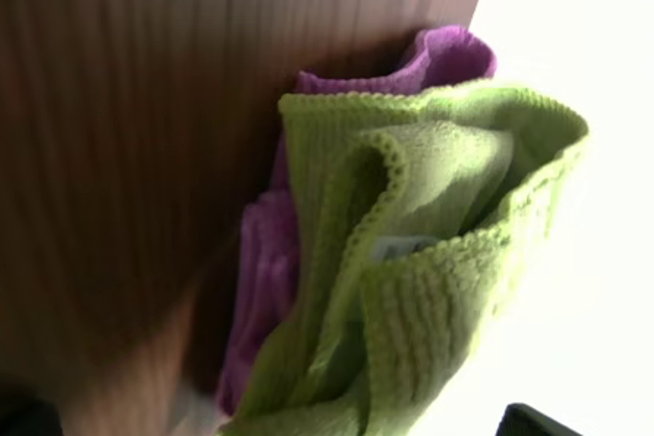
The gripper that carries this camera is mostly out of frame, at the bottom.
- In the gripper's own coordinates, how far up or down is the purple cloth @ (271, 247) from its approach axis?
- Up by 0.020m
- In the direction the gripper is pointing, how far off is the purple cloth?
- Roughly 0.043m
